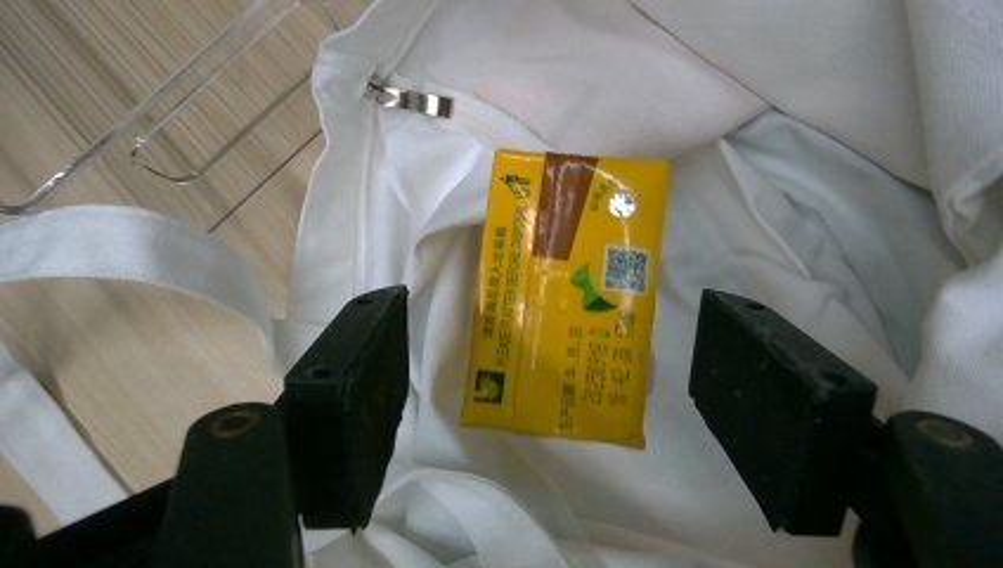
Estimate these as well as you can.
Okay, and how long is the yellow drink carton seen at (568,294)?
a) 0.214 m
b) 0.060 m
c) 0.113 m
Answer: b
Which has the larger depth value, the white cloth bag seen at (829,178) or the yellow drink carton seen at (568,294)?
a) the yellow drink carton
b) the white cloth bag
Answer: b
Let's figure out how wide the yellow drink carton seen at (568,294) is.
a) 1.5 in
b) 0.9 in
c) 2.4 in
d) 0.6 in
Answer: a
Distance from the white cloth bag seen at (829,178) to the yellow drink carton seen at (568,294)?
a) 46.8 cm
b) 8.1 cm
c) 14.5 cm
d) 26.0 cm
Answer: c
